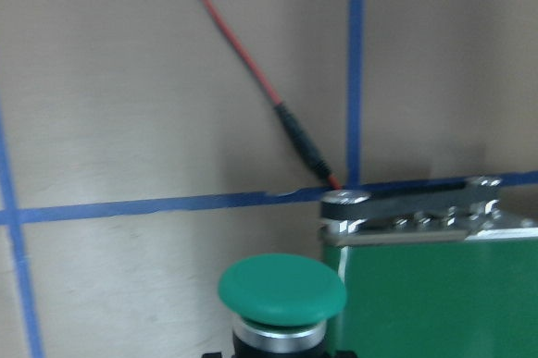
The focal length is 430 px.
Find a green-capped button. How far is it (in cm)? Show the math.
Position in the image: (285, 290)
Opposite edges: (220, 284), (345, 295)
Size in the image = √((345 - 220)² + (295 - 284)²) = 125 px
Physical size ≈ 3.8 cm
Distance = focal length × physical size / size in the image = 430 × 3.8 / 125 = 13.1 cm
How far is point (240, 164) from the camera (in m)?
0.299
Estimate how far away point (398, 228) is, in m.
0.249
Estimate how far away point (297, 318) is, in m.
0.121
